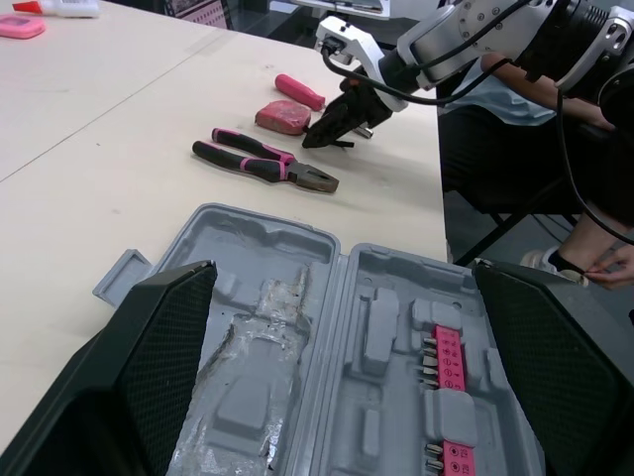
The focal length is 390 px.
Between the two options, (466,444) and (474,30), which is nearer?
(466,444)

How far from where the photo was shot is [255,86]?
0.574 metres

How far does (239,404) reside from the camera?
0.221 meters

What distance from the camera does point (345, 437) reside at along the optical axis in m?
0.214

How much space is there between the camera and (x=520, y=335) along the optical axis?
0.264ft

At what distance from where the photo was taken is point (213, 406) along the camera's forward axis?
219 mm

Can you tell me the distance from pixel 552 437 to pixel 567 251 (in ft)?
3.426

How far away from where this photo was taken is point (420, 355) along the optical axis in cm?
26.1

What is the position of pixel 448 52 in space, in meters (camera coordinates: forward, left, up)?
(0.346, -0.122, 0.168)

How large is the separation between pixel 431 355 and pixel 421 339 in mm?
14

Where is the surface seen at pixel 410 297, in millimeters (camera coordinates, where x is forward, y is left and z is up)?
(300, -75, -45)

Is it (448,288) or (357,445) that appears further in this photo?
(448,288)

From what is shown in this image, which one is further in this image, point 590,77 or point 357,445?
point 590,77

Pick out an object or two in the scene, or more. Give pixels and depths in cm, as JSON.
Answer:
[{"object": "pink handle", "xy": [299, 91], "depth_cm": 55.6}]

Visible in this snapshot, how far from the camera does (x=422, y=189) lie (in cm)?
43.7

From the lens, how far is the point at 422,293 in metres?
0.306

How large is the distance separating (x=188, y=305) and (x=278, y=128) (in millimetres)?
422

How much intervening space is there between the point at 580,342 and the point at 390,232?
1.028 feet
